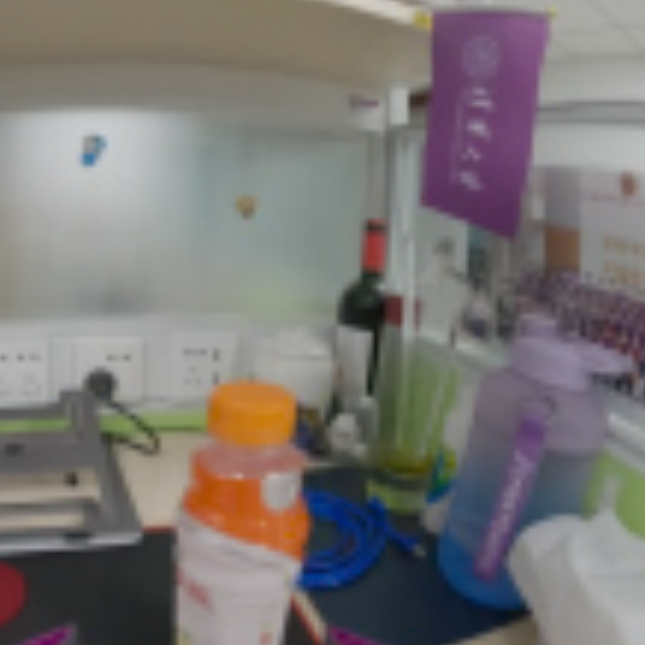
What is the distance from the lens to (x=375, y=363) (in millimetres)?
644

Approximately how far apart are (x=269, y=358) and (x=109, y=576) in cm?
30.2

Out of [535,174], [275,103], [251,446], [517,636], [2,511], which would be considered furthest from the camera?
[275,103]

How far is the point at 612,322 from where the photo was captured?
1.243ft

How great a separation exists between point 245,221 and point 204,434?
277 mm

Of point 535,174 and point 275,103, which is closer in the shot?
point 535,174

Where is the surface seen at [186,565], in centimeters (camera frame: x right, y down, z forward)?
(-5.9, 10.9, 21.0)

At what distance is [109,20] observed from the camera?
40.2 cm

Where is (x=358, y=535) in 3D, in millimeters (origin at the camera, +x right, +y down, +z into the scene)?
(39, 192, 449)

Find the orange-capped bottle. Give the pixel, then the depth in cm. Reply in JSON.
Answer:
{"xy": [239, 582], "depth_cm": 20.5}

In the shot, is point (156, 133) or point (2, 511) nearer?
point (2, 511)

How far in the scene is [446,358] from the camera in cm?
53.0

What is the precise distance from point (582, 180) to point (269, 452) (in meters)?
0.371

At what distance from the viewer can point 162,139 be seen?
577 mm

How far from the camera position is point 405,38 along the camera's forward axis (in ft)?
1.491

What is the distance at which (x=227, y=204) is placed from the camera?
2.067 ft

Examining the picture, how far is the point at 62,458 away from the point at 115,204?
0.306 metres

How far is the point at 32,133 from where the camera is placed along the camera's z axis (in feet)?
1.658
